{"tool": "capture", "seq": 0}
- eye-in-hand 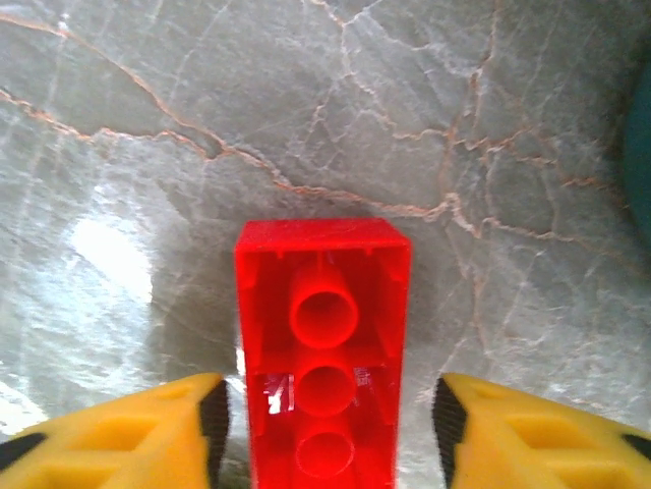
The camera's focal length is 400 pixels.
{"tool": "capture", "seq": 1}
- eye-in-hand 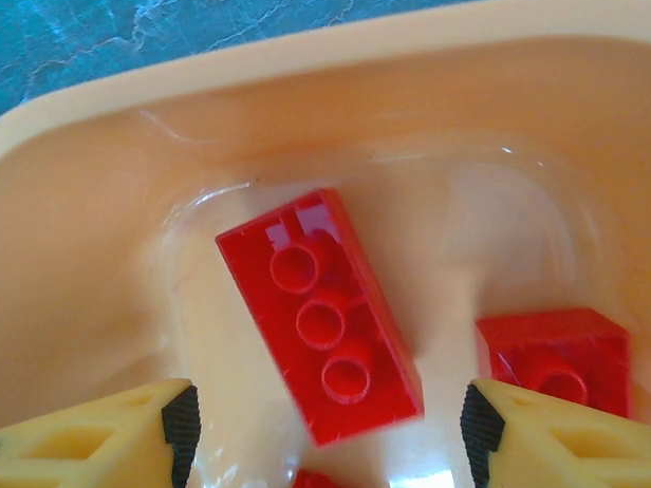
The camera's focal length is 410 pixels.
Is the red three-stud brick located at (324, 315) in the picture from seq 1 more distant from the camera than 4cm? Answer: yep
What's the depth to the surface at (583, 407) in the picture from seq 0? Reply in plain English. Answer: I'd estimate 11.9cm.
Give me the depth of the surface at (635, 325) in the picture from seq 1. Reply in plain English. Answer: I'd say 9.7cm.
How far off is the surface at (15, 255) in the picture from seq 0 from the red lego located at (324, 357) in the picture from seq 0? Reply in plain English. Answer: Around 7.2cm, point to point.
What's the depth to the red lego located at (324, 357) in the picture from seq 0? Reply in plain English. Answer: 7.7cm from the camera.
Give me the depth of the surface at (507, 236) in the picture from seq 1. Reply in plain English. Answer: Maybe 11.3cm.
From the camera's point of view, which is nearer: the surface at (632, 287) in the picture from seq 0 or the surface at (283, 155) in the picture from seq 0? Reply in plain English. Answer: Closer: the surface at (283, 155) in the picture from seq 0
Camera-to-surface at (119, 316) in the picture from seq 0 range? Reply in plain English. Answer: Its depth is about 9.4cm.
